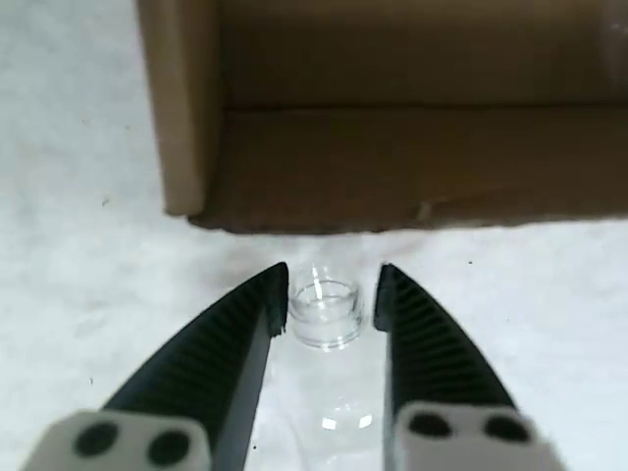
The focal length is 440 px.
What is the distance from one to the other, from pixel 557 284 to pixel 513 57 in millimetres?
78

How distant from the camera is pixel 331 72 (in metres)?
0.10

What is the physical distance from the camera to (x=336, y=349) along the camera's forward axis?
0.14 m

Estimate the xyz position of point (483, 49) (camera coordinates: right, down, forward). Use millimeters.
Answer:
(39, -45, 108)

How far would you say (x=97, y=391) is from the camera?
0.14 m

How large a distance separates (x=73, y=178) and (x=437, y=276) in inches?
4.13

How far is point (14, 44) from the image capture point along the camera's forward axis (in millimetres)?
92

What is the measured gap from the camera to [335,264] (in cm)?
13.1

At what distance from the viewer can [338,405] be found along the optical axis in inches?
6.15

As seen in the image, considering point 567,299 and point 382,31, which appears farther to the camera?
point 567,299

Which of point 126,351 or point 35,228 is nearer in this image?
point 35,228

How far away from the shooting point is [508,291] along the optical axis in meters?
0.15

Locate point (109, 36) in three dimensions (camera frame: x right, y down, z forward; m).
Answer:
(-0.046, -0.043, 0.095)

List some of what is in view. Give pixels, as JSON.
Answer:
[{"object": "cardboard box", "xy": [392, 167]}]

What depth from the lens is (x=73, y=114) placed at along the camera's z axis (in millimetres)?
100

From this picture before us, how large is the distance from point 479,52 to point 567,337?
10.9cm

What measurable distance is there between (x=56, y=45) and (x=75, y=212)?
0.04 meters

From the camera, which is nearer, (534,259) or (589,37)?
(589,37)
